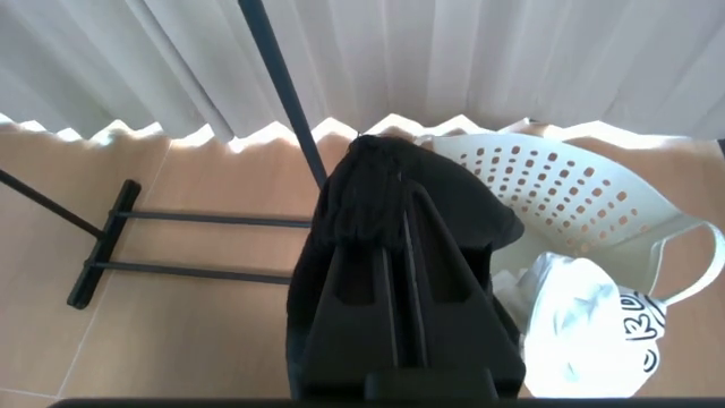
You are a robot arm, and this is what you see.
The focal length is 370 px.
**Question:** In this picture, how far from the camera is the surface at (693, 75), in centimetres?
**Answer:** 85.6 cm

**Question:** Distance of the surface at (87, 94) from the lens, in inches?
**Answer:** 47.3 in

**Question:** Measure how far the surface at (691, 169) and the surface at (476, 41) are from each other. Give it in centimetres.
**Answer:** 71.1 cm

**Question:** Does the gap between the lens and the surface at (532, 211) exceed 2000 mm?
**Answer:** nope

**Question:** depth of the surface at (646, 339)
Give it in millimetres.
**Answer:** 485 mm

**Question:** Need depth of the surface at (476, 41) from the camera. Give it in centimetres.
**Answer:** 86.5 cm

